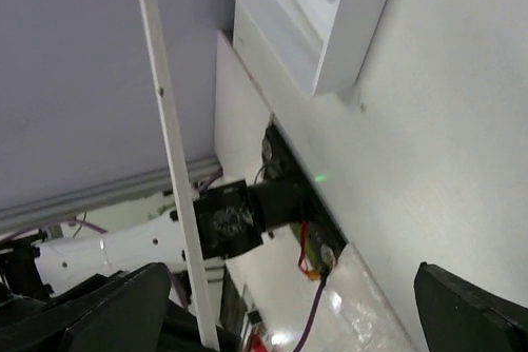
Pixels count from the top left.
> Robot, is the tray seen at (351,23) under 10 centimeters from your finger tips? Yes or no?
no
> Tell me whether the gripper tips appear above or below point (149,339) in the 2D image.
above
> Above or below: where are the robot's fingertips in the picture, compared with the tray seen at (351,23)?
below
